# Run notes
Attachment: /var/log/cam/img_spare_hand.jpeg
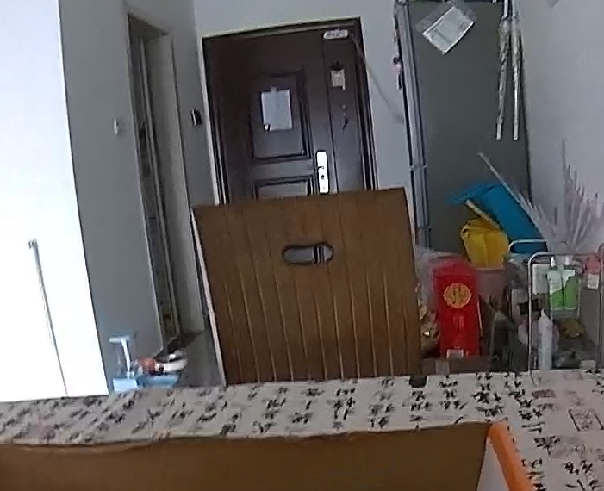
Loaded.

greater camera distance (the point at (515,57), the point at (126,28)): The point at (126,28).
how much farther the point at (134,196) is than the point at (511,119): 0.49 meters.
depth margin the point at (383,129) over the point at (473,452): 4.33 meters.
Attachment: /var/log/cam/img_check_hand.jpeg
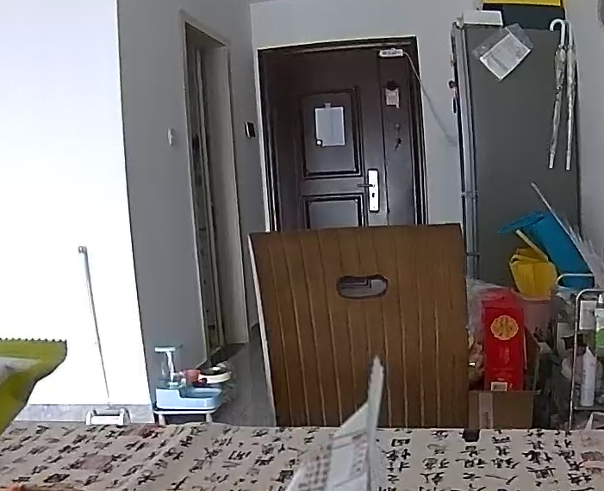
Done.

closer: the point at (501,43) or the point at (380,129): The point at (501,43).
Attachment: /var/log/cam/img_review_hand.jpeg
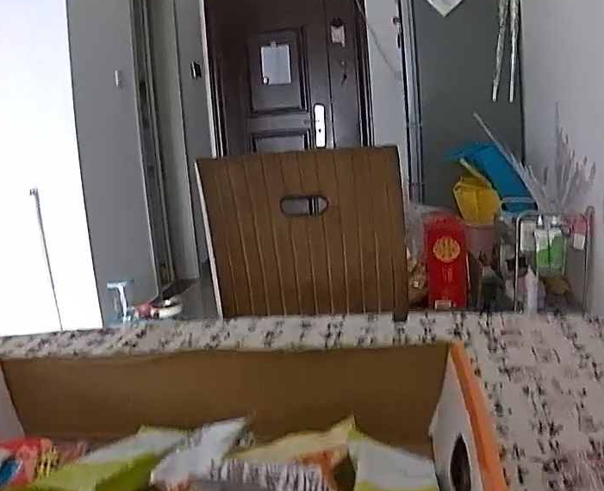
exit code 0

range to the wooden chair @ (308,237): 1.23 meters.
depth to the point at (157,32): 4.02 meters.
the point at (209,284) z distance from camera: 4.00 meters.
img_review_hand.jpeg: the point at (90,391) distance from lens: 0.42 meters.
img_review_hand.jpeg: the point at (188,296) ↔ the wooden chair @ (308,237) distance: 2.56 meters.
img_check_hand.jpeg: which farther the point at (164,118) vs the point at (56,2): The point at (164,118).
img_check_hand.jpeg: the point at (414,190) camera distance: 4.68 meters.
